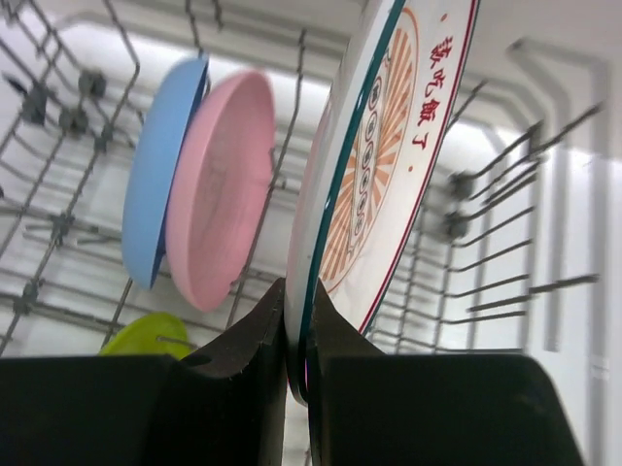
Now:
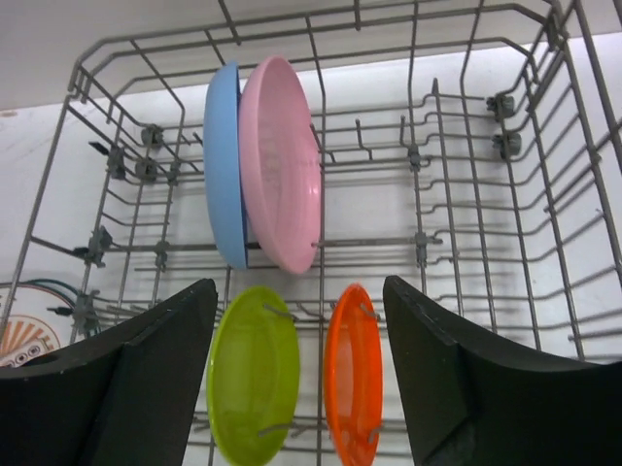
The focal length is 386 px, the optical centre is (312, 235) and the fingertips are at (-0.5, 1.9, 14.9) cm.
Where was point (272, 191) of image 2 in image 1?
[205, 209]
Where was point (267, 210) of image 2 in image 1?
[187, 250]
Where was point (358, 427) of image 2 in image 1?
out of view
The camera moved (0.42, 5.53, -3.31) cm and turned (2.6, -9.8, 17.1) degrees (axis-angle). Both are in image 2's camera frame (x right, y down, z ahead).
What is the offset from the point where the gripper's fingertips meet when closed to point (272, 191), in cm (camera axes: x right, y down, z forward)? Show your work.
In image 1: (205, 209)
Lens distortion: small
Corrected for the turn = (205, 209) rotated by (-2.6, 9.8, -17.1) degrees = (272, 249)
Parallax in y = 249 - 191 = 58 px
Pixels from centre = 249 - 235 = 14 px
Depth = (focal length × move down - pixels from centre × move ahead) / parallax = (386 × 5.53 - 14 × (-3.31)) / 58 = (2134.58 - (-46.34)) / 58 = 2180.92 / 58 = 37.6 cm
Right of the camera = (x - centre x) × depth / focal length = (272 - 312) × 37.6 / 386 = -3.9 cm
Down from the camera = (y - centre y) × depth / focal length = (191 - 235) × 37.6 / 386 = -4.3 cm
From the fingertips = (right, down, depth) - fingertips = (-3.9, -4.3, 37.6) - (-0.5, 1.9, 14.9) = (-3.4, -6.2, 22.7) cm
Would the fingertips close on that exact spot? no
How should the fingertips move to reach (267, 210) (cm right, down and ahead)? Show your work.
In image 1: (187, 250)
Lens distortion: small
Corrected for the turn = (187, 250) rotated by (-2.6, 9.8, -17.1) degrees = (267, 292)
Parallax in y = 292 - 210 = 82 px
Pixels from centre = 292 - 235 = 57 px
Depth = (focal length × move down - pixels from centre × move ahead) / parallax = (386 × 5.53 - 57 × (-3.31)) / 82 = (2134.58 - (-188.67)) / 82 = 2323.25 / 82 = 28.3 cm
Right of the camera = (x - centre x) × depth / focal length = (267 - 312) × 28.3 / 386 = -3.3 cm
Down from the camera = (y - centre y) × depth / focal length = (210 - 235) × 28.3 / 386 = -1.8 cm
From the fingertips = (right, down, depth) - fingertips = (-3.3, -1.8, 28.3) - (-0.5, 1.9, 14.9) = (-2.8, -3.7, 13.4) cm
Would the fingertips close on that exact spot? no
